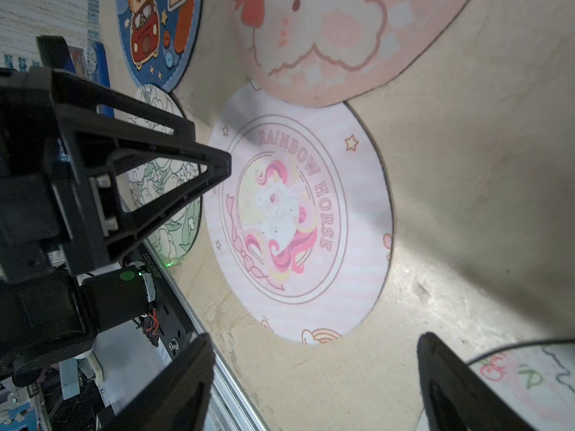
Moving straight along its axis, the tool tip reaches the level of the pink Rainbow Horse coaster at pixel x=298, y=212 after 9 cm.
The pink Rainbow Horse coaster at pixel x=298, y=212 is positioned to the gripper's left.
